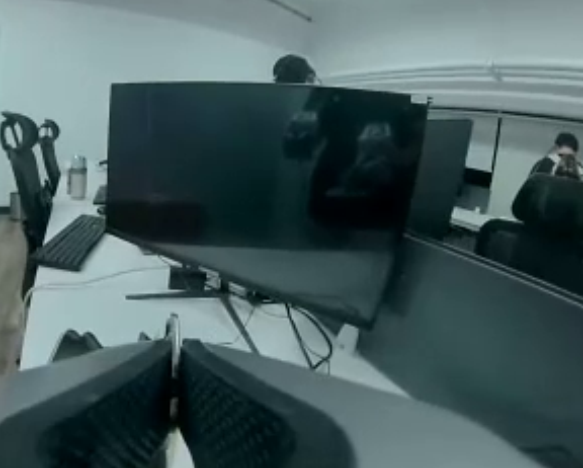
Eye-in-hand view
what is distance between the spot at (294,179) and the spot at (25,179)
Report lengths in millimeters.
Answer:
The distance is about 950 millimeters.
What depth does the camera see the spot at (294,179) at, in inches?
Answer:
19.7 inches or so.
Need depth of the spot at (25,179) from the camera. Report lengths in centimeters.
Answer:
The spot at (25,179) sits about 77.1 centimeters away.
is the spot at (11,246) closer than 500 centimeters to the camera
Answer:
Yes
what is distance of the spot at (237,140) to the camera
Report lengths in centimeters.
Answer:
Its depth is about 50.7 centimeters.
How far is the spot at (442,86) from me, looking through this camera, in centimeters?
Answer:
The depth is 291.0 centimeters.
